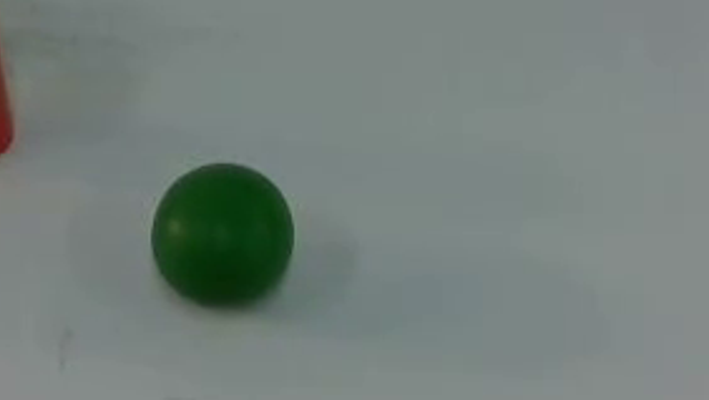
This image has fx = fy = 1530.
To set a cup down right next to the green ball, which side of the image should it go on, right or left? left
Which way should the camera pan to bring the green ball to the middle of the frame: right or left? left
